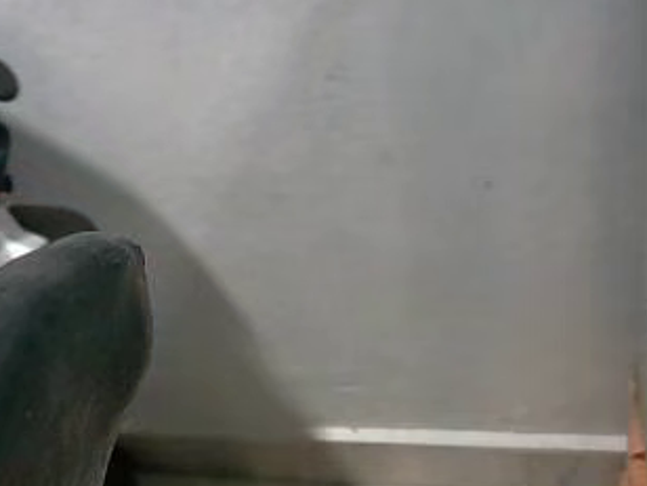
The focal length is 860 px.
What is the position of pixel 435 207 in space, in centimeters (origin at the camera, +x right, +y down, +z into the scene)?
(10.4, -3.3, 79.1)

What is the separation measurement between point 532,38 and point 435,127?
11.6 cm

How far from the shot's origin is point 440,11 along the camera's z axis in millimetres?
679

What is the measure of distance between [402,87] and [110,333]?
0.659m

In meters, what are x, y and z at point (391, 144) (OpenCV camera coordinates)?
(0.061, -0.089, 0.761)

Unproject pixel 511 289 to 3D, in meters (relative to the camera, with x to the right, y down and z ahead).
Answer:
(0.184, 0.046, 0.825)

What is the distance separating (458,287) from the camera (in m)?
0.835

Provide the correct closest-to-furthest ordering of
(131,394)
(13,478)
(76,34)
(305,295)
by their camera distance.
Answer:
(13,478)
(131,394)
(76,34)
(305,295)

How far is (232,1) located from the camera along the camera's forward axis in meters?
0.711

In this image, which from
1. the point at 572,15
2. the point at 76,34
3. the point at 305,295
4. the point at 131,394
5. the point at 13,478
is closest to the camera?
the point at 13,478

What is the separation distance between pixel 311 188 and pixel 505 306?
0.743ft

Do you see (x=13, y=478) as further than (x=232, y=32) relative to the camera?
No

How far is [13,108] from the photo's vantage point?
32.15 inches

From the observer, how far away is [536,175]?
0.751 metres

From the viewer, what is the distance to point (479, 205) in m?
0.780

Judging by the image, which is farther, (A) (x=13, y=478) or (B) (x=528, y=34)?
(B) (x=528, y=34)

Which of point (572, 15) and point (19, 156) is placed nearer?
point (572, 15)

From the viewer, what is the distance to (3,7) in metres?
0.756

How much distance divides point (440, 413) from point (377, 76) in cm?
40.1

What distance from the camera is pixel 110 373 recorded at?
0.294 ft

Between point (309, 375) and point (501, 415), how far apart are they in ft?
0.704

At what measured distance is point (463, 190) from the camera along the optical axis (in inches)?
30.49

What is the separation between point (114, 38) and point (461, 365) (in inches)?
18.62
